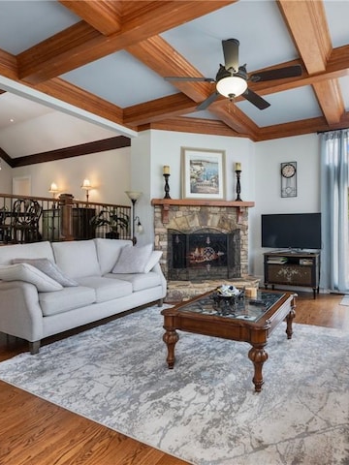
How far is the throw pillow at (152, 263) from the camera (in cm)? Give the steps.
Endpoints: (159, 250), (147, 272)
True size ≈ 37.8 cm
Size in the image = sqrt((159 - 147)^2 + (272 - 250)^2) = 25 px
Focal length ≈ 300 px
Depth = focal length * true size / size in the image = 300 * 37.8 / 25 = 453.6 cm
